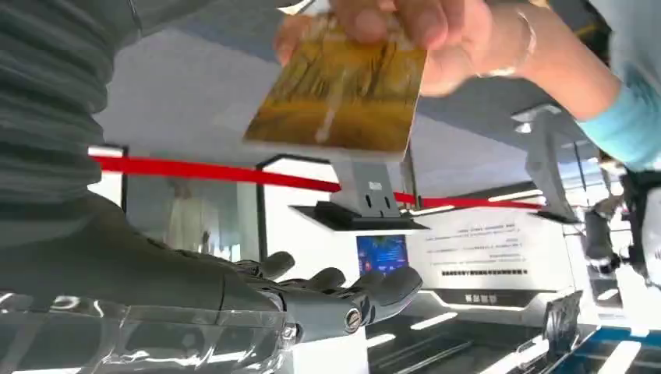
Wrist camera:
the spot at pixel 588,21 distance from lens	1.90 m
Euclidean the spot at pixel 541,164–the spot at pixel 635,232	1.83 m
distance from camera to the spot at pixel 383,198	1.31 m
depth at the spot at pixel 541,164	3.08 m
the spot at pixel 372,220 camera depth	1.21 m
